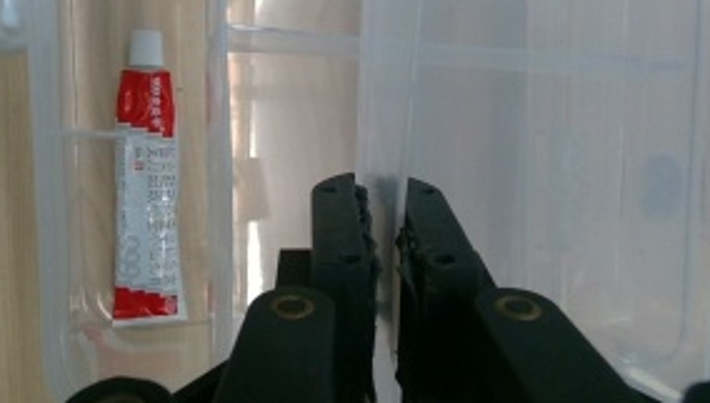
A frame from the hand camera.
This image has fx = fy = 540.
Q: From this vantage point, how far off is the red-and-white tube? No need to be exact. Write numbers in words.
A: Twenty-one centimetres.
Q: Which is farther from the spot the photo was taken from, the surface at (x=173, y=291) or the surface at (x=413, y=301)?
A: The surface at (x=173, y=291).
Q: At what distance from the camera does the surface at (x=498, y=354) appear? No need to be exact. Write numbers in words.
A: Seven centimetres.
